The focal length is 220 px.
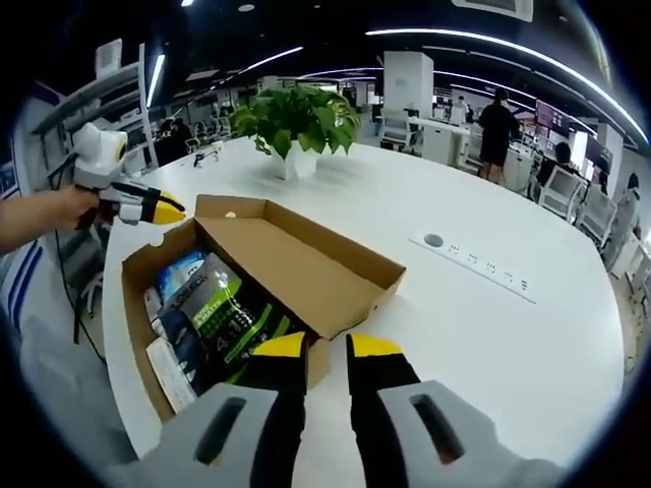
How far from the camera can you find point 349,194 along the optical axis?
1.775 feet

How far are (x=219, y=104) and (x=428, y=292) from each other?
701.2cm

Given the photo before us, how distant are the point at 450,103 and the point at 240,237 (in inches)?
244.12

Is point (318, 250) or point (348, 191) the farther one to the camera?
point (348, 191)

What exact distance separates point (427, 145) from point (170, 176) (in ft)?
9.69

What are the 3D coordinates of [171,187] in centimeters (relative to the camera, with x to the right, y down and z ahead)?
(-66.3, -22.6, 72.4)

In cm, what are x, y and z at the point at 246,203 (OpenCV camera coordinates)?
(-15.1, -6.9, 38.4)

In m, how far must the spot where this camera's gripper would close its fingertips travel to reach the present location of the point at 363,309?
0.07

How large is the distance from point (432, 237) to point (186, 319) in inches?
16.79

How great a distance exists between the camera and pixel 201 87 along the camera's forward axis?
437.0 cm

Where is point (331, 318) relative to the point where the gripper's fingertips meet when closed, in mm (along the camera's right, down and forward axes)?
(-7, 13, 50)

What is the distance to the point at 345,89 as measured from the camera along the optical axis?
5.01 meters

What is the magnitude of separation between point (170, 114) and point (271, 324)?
7.17 m

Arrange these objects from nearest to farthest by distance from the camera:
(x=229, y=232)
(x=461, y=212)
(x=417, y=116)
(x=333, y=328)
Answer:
1. (x=333, y=328)
2. (x=229, y=232)
3. (x=461, y=212)
4. (x=417, y=116)

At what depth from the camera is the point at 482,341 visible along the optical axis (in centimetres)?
20.5

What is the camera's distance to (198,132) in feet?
14.82

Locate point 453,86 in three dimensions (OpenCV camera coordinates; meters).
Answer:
(3.593, -4.343, 4.088)

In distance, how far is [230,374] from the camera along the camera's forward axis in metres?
0.15

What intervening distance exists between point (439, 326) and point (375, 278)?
113mm

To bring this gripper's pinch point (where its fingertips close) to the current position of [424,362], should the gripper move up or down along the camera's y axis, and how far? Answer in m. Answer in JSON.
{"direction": "down", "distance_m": 0.087}

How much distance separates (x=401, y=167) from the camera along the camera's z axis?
73.0cm

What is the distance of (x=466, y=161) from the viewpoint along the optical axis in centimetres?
228.6

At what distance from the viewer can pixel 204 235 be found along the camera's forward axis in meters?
0.29

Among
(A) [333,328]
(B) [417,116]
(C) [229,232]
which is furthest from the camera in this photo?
(B) [417,116]

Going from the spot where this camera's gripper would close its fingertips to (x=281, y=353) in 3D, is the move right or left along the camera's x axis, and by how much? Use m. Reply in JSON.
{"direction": "left", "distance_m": 0.032}

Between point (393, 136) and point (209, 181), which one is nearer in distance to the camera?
point (209, 181)

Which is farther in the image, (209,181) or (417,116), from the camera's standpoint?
(417,116)
